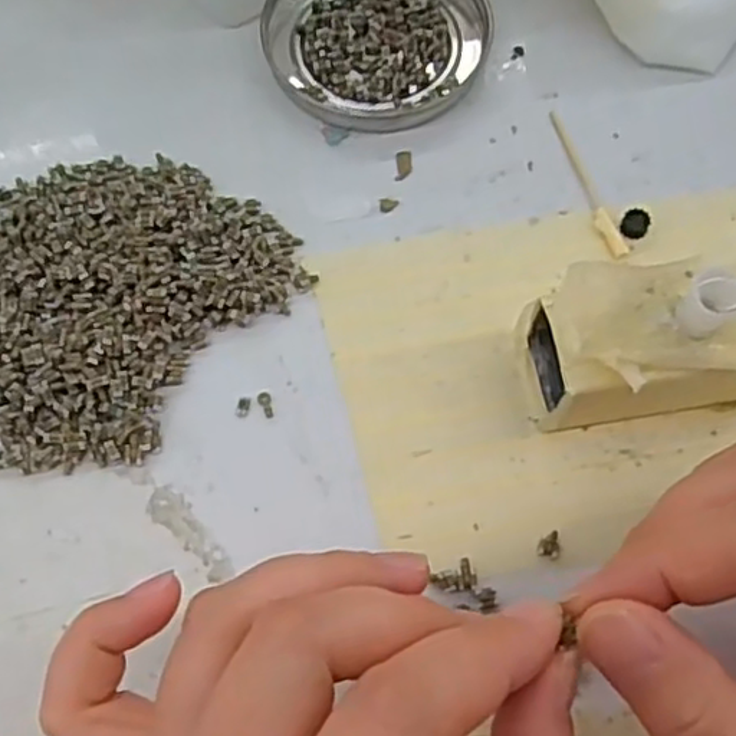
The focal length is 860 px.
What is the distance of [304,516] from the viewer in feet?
0.800

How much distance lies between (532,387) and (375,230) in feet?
0.235

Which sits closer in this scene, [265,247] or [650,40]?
[265,247]

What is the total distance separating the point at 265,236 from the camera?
27.3cm

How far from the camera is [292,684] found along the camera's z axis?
150 millimetres

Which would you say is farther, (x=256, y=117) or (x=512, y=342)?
(x=256, y=117)

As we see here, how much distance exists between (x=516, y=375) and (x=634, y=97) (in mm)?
116

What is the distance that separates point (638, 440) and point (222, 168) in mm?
159

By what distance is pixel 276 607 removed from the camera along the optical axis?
0.159 metres

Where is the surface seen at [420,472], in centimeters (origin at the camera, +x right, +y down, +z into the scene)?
(1.5, 3.0, 24.9)

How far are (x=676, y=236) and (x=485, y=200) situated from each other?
61 mm

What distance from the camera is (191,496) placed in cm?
24.6

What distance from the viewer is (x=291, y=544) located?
0.789 ft

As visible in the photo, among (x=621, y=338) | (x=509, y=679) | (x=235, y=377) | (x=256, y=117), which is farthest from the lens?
(x=256, y=117)

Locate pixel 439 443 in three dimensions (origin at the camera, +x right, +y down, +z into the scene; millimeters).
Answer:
(21, 22, 253)

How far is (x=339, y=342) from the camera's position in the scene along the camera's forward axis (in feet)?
0.864

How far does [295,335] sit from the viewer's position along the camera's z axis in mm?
264

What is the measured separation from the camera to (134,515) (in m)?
0.243

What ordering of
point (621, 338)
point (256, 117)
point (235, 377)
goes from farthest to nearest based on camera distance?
point (256, 117)
point (235, 377)
point (621, 338)

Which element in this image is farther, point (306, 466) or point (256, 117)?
point (256, 117)

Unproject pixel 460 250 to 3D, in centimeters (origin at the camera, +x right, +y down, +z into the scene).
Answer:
(3.0, -3.8, 27.7)

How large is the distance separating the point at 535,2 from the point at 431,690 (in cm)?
26.2

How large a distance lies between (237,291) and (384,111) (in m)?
0.085
